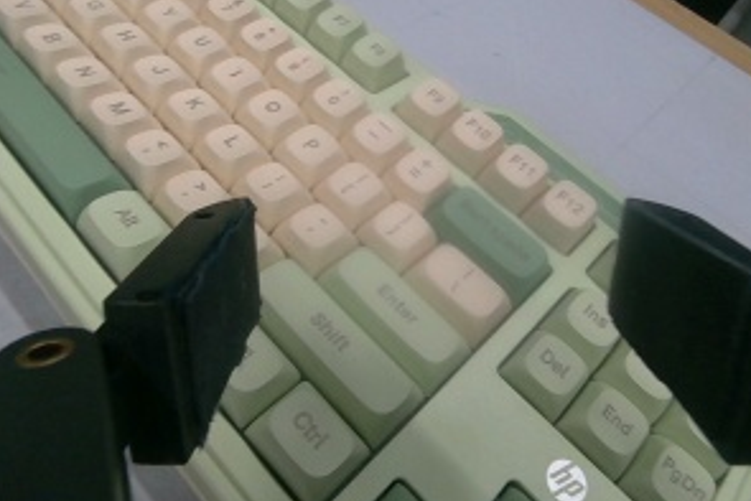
Measure the width of the Ctrl key at (311, 448) from the image. I need it in mm. Digits only.
21
Which one is deeper in the image, the keyboard or the Ctrl key at (311, 448)?
keyboard
How far off is the long green spacebar from whoever took this picture? I need it in mm. Digits only.
147
